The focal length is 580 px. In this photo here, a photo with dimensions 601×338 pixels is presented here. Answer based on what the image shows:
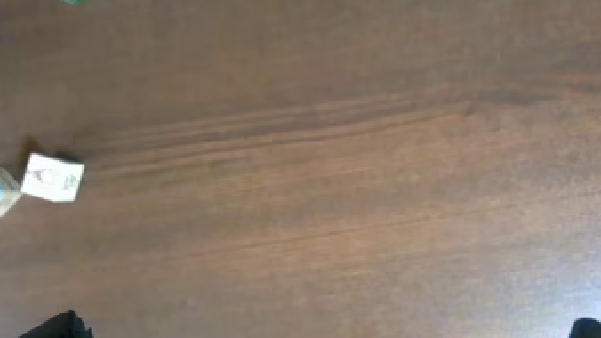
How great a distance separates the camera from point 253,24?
460 mm

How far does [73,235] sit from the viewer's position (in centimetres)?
47.1

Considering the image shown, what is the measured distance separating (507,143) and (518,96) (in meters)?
0.036

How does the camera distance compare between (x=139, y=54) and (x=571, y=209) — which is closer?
(x=571, y=209)

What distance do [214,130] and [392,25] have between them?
0.533 ft

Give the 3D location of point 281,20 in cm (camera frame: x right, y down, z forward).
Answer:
(-1.4, -11.9, 45.7)

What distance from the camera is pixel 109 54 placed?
18.71 inches

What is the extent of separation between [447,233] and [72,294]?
0.974 ft

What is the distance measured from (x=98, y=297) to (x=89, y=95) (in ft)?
0.532

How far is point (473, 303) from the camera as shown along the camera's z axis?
42.6 centimetres

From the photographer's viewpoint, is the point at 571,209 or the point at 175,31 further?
the point at 175,31

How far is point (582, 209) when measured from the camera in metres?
0.418

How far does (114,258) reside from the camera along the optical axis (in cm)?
46.6

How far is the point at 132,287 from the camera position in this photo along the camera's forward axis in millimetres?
462

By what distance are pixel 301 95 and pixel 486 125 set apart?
0.471ft

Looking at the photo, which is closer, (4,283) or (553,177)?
(553,177)

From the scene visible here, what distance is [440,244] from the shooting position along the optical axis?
43.2 cm

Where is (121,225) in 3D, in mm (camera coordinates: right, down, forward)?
(-141, 44, 466)

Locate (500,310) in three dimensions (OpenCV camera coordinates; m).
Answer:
(0.147, 0.103, 0.424)

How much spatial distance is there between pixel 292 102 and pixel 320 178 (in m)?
0.064

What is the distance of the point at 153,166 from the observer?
46.5 centimetres
